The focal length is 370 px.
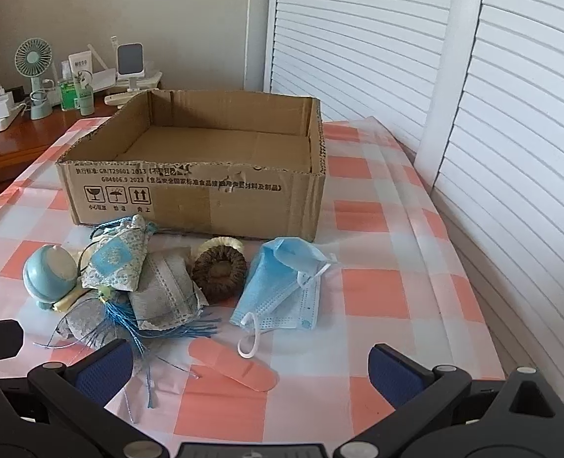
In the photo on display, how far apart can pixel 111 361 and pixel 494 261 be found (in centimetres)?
44.6

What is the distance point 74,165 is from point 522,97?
1.537 feet

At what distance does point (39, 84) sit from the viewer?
708 mm

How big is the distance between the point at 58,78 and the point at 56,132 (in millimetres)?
303

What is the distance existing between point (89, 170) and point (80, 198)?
0.123 ft

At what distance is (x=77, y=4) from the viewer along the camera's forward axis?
766 mm

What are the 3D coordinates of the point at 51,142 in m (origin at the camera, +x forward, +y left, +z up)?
(0.627, 0.461, 0.186)

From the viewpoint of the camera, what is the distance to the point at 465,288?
1.031 ft

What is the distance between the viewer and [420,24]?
1.587 feet

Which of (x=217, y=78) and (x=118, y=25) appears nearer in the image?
(x=118, y=25)

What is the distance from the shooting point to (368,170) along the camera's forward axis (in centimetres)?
47.6

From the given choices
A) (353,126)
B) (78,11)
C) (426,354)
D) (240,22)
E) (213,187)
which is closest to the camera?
(426,354)

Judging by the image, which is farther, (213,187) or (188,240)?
(188,240)

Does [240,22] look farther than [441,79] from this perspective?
Yes

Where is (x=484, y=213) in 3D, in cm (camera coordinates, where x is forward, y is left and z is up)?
(41.9, -25.8, 2.4)

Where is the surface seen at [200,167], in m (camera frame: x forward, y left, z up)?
(0.297, 0.067, 0.051)

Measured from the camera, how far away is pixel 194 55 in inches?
39.88

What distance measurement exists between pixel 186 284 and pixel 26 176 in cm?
33.7

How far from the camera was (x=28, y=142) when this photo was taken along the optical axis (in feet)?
2.074

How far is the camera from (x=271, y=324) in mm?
264

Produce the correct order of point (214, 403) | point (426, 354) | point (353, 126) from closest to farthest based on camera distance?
point (214, 403), point (426, 354), point (353, 126)

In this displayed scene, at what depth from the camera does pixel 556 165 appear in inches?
12.00

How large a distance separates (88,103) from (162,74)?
0.344m
